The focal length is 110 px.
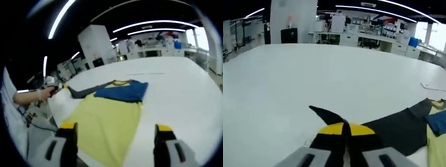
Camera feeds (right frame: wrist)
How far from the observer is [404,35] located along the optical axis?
6.237 ft

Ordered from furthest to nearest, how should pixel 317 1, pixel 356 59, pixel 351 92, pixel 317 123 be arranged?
pixel 317 1, pixel 356 59, pixel 351 92, pixel 317 123

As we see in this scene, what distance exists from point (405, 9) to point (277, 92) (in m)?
7.036

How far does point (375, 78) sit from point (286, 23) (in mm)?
2497

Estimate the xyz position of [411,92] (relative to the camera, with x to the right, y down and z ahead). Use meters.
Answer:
(0.324, 0.043, 0.353)

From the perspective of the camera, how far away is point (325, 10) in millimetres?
5201

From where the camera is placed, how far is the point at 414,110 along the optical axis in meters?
0.265

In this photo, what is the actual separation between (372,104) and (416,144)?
0.605 ft

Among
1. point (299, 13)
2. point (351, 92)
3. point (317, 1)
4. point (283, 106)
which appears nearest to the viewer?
point (283, 106)

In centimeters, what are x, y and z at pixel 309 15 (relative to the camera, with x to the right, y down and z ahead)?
(-70.4, -179.0, 229.3)

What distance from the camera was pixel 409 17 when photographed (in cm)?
444.6

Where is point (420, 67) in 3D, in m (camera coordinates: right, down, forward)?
(0.713, -0.132, 0.645)

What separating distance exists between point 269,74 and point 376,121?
0.510m

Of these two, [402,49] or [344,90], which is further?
[402,49]

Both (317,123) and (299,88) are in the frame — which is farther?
(299,88)

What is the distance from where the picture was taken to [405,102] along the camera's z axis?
30.7cm

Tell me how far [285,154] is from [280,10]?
9.301ft

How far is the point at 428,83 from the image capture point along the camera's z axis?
0.419 meters

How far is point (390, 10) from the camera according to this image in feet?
15.406

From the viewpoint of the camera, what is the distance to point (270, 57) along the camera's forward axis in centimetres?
67.3

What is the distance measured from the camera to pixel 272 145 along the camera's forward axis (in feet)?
0.581

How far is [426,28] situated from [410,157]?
23.738 feet

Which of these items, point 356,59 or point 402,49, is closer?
point 356,59
